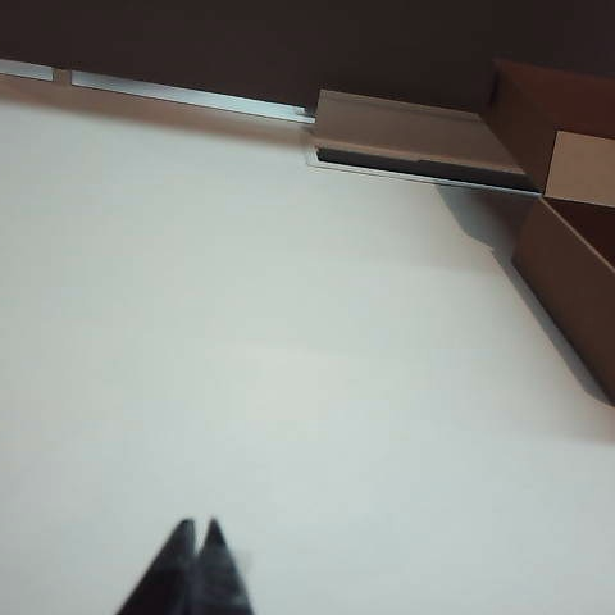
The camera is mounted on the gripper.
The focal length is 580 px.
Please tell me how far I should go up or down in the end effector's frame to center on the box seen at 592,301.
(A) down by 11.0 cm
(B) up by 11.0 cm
A

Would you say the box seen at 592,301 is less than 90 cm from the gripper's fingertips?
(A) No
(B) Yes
B

